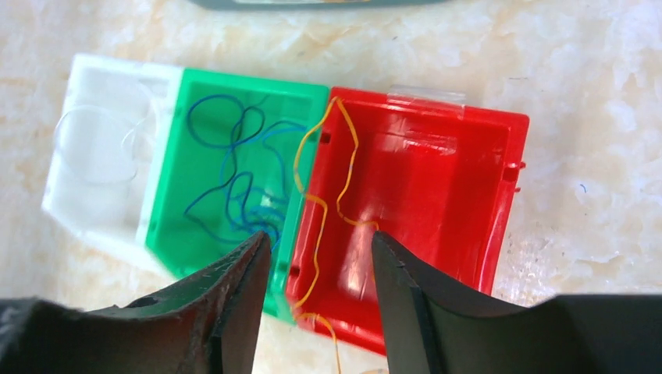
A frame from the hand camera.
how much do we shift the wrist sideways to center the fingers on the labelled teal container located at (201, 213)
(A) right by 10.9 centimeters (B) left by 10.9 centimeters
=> (B) left by 10.9 centimeters
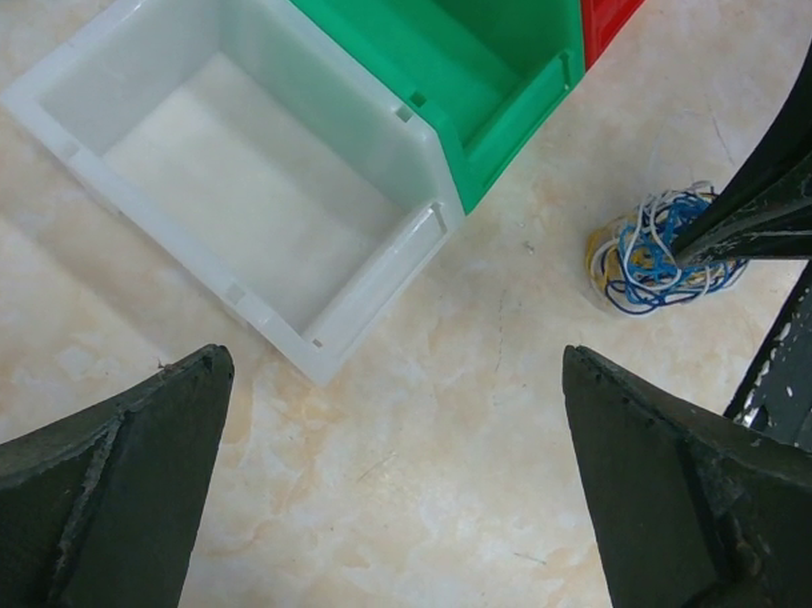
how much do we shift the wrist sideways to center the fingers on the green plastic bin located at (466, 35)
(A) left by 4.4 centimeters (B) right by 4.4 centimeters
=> (B) right by 4.4 centimeters
